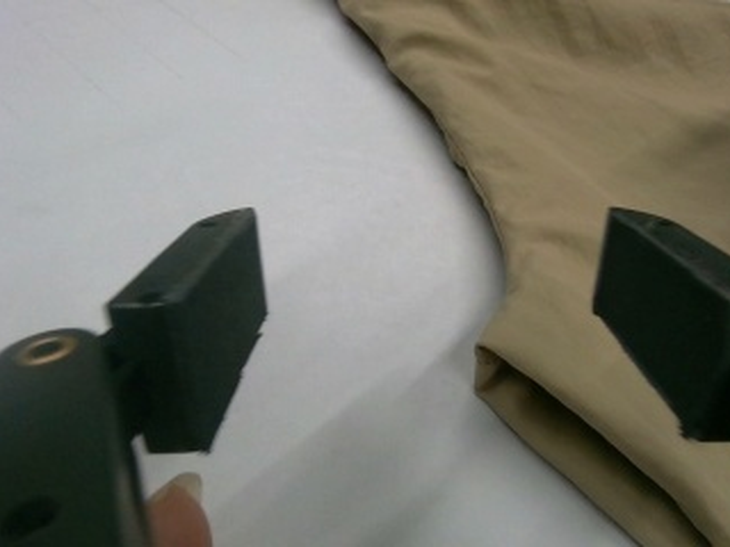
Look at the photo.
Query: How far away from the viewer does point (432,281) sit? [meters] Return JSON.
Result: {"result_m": 0.163}
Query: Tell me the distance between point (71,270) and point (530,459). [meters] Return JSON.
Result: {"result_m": 0.140}
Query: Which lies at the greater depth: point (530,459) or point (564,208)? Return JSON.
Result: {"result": "point (564,208)"}
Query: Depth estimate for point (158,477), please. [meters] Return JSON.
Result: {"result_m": 0.117}
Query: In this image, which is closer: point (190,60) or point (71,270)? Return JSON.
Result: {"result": "point (71,270)"}
